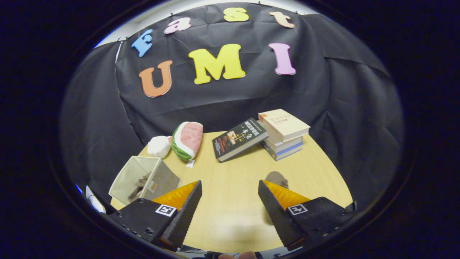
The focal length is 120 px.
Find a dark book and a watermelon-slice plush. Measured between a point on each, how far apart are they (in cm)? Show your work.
Dark book: pixel (238, 138), depth ≈ 53.4 cm
Watermelon-slice plush: pixel (187, 139), depth ≈ 53.8 cm
Offset across the image ≈ 24.9 cm
Depth offset = 53.8 - 53.4 = 0.4 cm
Straight-line distance = sqrt(offset across the image^2 + depth offset^2) = sqrt(24.9^2 + 0.4^2) = 24.9 cm
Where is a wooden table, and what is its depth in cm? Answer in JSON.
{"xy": [230, 201], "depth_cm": 32.2}
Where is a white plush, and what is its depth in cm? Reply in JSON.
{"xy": [159, 146], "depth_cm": 54.1}
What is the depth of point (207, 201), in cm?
32.7
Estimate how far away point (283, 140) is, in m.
0.44
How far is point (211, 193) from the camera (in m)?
0.36
